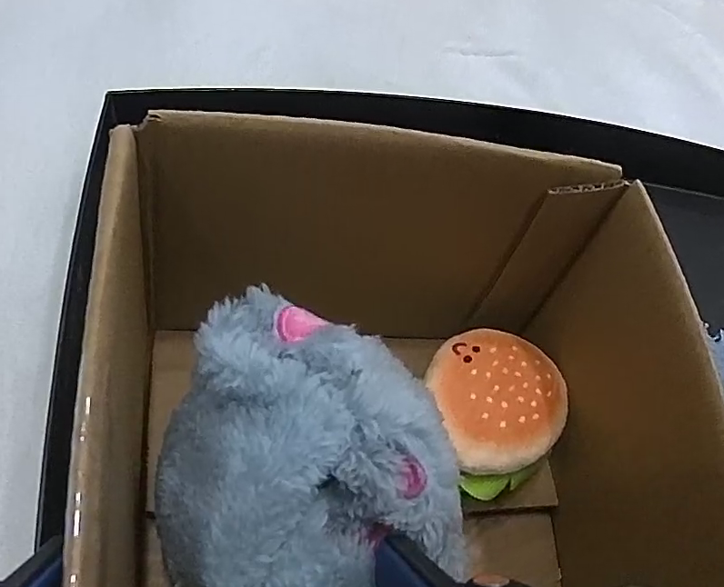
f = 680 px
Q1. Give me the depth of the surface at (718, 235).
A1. 13.7 inches

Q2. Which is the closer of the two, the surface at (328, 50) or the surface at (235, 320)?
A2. The surface at (235, 320)

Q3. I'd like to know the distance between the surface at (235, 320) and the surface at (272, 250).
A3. 1.9 inches

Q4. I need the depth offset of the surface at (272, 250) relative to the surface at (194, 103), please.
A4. -3.1 inches

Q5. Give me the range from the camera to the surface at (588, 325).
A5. 8.6 inches

